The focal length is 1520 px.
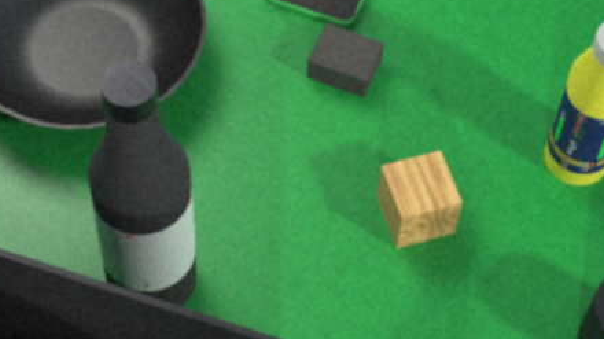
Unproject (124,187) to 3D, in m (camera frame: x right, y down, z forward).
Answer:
(-0.101, 0.010, 0.864)

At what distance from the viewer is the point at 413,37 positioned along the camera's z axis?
111.8cm

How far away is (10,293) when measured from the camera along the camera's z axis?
865 mm

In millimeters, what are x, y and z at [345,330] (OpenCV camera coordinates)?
(28, 105, 996)

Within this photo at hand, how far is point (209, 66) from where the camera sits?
1098 mm

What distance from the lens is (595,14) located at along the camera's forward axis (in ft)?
3.721

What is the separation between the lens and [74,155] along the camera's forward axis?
105.7 cm

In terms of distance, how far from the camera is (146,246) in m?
0.909

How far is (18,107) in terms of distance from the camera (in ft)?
3.445

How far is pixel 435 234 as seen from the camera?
1.028m

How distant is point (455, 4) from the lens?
113.4cm
